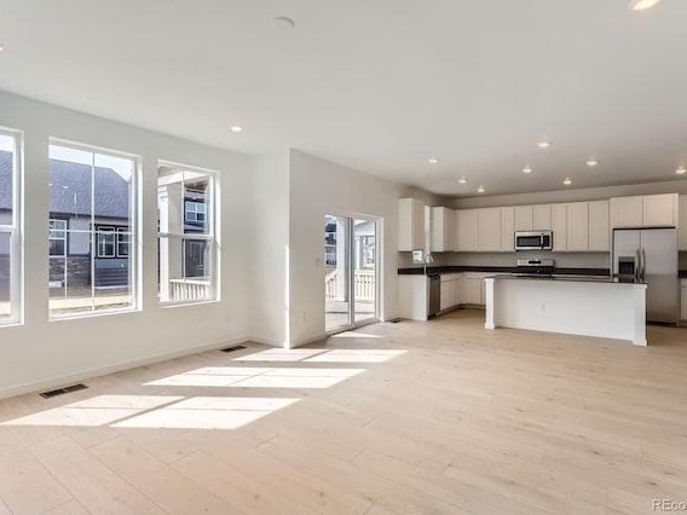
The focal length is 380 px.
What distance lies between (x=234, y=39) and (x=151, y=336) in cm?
335

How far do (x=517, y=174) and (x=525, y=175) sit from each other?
21 cm

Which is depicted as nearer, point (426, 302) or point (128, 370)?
point (128, 370)

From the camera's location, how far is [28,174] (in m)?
3.46

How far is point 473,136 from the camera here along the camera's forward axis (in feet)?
14.6

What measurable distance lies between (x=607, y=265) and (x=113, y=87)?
869 cm

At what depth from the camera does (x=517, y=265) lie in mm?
8585

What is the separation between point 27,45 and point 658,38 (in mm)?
4079

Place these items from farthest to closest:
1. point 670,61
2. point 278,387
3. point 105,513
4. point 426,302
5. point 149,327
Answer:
point 426,302, point 149,327, point 278,387, point 670,61, point 105,513

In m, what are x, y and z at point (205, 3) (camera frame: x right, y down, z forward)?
(-0.76, -1.39, 2.09)

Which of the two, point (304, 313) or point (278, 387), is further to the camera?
point (304, 313)

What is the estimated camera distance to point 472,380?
3.84 m

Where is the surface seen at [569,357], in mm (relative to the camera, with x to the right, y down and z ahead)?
(2754, 1219, 4679)

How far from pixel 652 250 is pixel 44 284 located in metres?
8.68

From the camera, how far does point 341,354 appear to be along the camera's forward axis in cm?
480

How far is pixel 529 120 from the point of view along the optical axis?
391cm

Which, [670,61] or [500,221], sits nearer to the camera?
[670,61]

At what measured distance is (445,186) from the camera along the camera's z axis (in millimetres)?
7769

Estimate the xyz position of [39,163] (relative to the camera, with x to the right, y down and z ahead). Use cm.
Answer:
(-280, -86, 353)

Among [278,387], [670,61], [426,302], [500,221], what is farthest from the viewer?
[500,221]

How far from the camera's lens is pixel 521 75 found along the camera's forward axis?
9.65 ft

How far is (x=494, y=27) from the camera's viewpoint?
7.60ft

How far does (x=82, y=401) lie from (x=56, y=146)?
2435 mm
